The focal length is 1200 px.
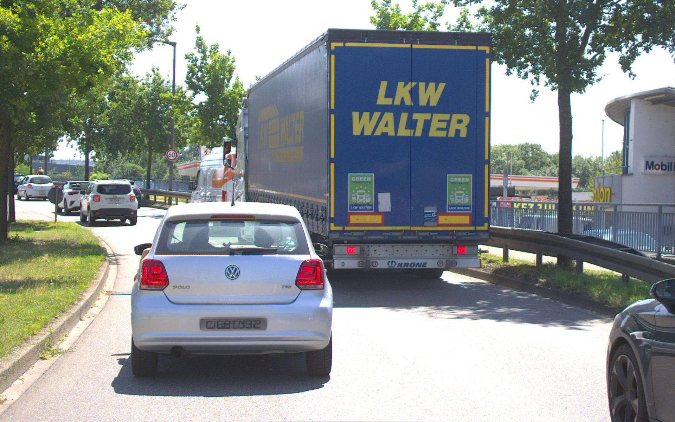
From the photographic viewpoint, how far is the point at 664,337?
6.72m

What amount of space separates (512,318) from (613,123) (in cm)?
4643

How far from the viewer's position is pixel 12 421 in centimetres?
799

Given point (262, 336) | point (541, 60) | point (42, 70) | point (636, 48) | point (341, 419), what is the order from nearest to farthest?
point (341, 419) < point (262, 336) < point (42, 70) < point (636, 48) < point (541, 60)

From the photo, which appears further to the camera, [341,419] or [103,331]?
[103,331]

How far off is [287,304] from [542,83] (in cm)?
1331

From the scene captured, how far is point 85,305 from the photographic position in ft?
48.4

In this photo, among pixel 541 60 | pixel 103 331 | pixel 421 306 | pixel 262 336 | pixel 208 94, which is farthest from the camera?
pixel 208 94

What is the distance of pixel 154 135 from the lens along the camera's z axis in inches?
2574

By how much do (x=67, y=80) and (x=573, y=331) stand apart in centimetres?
934

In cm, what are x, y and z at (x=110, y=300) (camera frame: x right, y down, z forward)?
(-319, 132, 1704)

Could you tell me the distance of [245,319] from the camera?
937 centimetres

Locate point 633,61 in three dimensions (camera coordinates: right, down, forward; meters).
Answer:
(4.99, -2.41, 20.14)

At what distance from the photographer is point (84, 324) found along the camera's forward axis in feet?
45.5

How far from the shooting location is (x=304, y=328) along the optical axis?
30.8 ft

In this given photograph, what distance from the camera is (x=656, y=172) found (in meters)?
44.8

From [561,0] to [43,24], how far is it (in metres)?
8.22

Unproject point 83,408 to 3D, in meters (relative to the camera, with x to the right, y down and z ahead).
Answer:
(-1.79, 1.42, 8.57)

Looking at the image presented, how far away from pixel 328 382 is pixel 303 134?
504 inches

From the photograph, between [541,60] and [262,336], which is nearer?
[262,336]

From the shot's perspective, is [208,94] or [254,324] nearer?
[254,324]

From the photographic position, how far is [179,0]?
27.2 meters

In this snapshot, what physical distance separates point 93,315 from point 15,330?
10.8 ft
